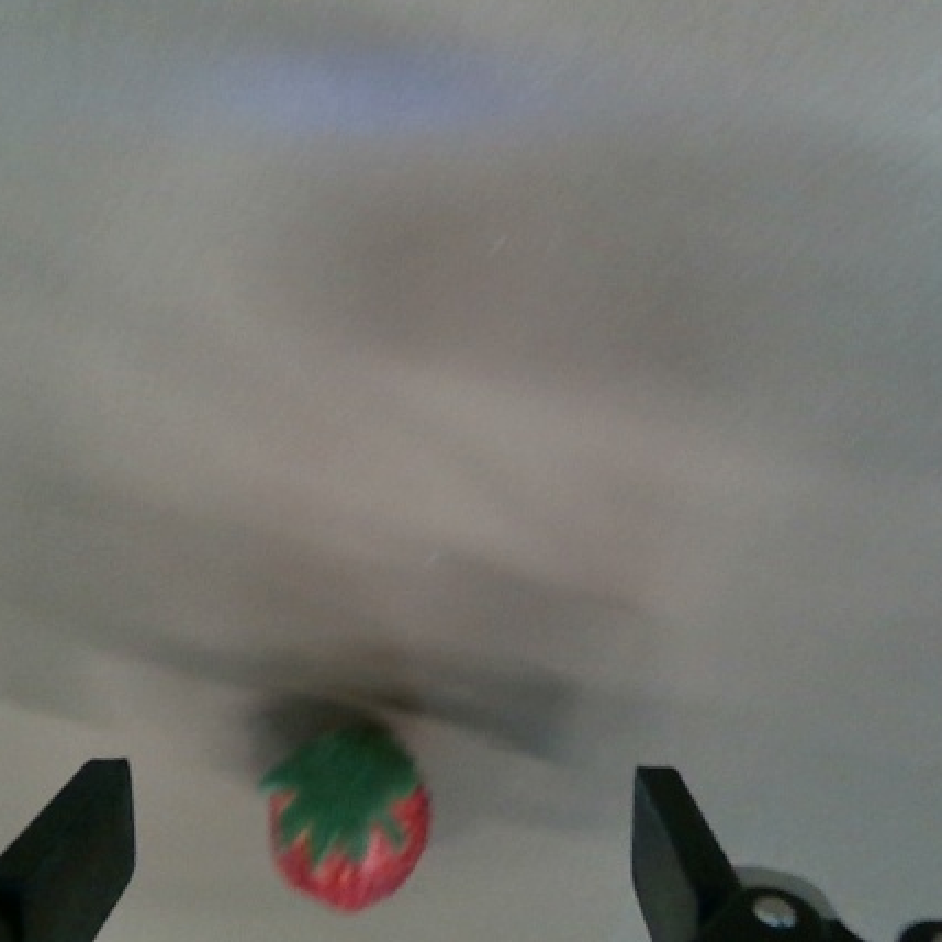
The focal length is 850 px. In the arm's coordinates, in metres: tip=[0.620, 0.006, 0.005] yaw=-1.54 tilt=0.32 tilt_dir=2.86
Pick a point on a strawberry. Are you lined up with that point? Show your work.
Strawberry: at (350, 806)
Going straight down, the gripper lands at: (391, 780)
Gap right in the picture ≈ -0.005 m
Gap up in the picture ≈ 0.004 m
Picture right, in the arm's axes = (cos(yaw), sin(yaw)) = (cos(-1.54), sin(-1.54)) = (0.031, -1.000)
Picture up, in the arm's axes = (-sin(yaw), cos(yaw)) = (1.000, 0.031)
Move = gap right × picture right + gap up × picture up = -0.005 × (0.031, -1.000) + 0.004 × (1.000, 0.031) = (0.004, 0.005) m
New position = tip + move = (0.620, 0.006) + (0.004, 0.005) = (0.624, 0.011) m
Length of the move = √(0.004² + 0.005²) = 0.006 m
Lined up (within 0.02 m)? 0.006 < 0.02, so yes
